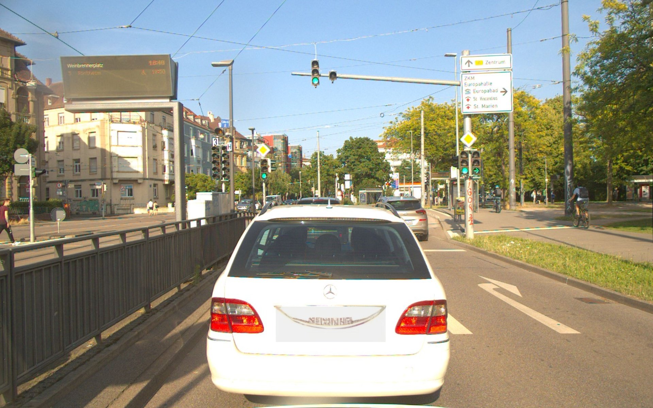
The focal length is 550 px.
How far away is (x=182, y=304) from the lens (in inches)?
281

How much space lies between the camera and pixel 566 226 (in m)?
23.1

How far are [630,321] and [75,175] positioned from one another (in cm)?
7912

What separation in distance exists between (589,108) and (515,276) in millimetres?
17029

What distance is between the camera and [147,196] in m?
75.7

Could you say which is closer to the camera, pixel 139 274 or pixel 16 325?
pixel 16 325

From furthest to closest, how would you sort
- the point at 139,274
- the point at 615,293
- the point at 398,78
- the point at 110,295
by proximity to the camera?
the point at 398,78 → the point at 615,293 → the point at 139,274 → the point at 110,295

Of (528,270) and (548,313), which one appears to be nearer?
(548,313)

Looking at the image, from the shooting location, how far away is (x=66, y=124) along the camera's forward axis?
7674 cm

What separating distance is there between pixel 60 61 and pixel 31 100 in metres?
50.9

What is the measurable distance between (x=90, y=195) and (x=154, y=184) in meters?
8.63

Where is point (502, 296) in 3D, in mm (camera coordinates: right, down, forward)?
(2792, 1493, 8985)

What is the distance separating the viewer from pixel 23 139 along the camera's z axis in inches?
1612

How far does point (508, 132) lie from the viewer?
143 feet

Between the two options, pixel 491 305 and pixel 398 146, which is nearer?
pixel 491 305

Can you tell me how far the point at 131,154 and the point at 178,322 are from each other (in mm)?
72394

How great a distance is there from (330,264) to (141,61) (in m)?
6.03

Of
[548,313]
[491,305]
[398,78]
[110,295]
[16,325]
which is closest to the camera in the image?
[16,325]

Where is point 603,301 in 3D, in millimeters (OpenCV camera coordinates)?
(4289, 1520, 8684)

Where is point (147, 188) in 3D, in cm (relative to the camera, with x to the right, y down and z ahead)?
(-2548, -158, 7569)

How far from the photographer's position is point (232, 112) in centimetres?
1384

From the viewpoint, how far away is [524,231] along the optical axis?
72.0 feet

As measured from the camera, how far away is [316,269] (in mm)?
3476
